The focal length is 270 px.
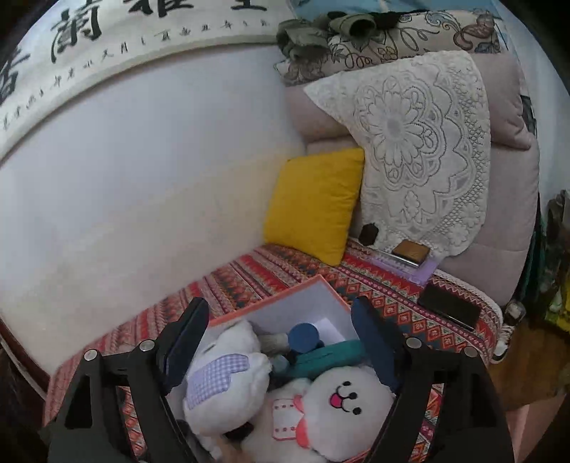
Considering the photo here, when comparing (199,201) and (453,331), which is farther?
(199,201)

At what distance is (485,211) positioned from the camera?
0.48 metres

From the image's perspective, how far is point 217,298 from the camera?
0.70 metres

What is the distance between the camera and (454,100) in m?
0.41

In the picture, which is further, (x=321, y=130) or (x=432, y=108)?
(x=321, y=130)

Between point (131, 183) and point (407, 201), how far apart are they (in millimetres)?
798

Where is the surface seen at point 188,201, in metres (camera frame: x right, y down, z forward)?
(-0.328, -0.158, 0.795)

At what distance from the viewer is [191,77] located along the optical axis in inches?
26.81

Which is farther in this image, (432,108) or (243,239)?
(243,239)

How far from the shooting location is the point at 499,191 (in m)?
0.44

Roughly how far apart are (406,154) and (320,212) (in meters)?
0.32

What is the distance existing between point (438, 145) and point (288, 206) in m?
0.54

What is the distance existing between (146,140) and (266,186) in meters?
0.48

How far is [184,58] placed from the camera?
2.107ft

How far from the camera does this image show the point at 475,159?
440 millimetres

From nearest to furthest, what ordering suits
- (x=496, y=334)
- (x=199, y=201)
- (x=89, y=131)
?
(x=496, y=334), (x=89, y=131), (x=199, y=201)

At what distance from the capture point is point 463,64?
1.174 feet

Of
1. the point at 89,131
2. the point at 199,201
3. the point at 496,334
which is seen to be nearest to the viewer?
the point at 496,334

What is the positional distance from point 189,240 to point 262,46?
805 mm

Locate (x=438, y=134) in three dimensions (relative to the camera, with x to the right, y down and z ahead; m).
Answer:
(0.342, -0.267, 0.485)

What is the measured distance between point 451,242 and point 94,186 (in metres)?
1.00

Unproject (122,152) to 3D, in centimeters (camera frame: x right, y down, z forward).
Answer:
(-50.1, -29.4, 62.2)

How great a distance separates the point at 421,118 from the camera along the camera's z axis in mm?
498
